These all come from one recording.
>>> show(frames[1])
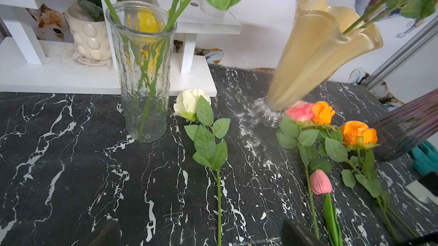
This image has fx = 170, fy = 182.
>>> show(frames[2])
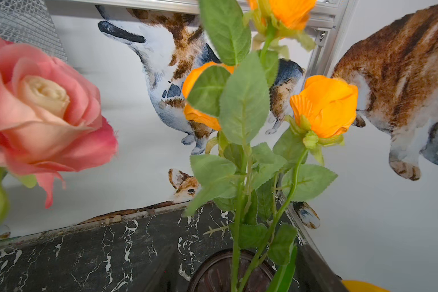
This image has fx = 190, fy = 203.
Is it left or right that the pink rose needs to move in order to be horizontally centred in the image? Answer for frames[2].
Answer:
Right.
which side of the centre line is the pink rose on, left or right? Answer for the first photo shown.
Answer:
Right.
